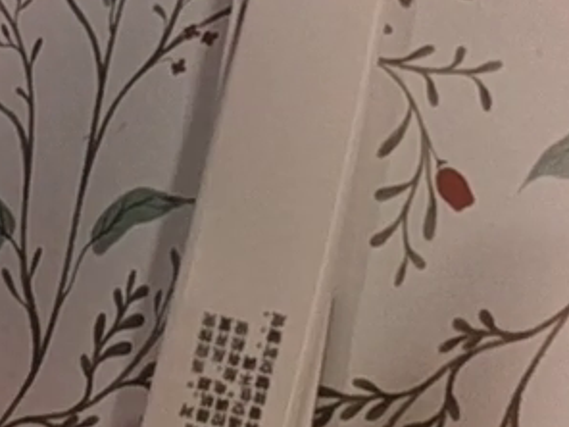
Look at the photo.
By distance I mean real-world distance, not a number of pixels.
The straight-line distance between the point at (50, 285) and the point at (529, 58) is 13 cm.
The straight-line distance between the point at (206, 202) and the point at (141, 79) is 5 cm.
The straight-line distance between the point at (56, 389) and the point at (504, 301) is 11 cm.
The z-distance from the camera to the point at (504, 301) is 14 cm.
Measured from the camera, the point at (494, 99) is 15 cm away.
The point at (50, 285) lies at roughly 15 cm from the camera.
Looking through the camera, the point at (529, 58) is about 15 cm away.
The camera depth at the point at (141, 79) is 16 cm.
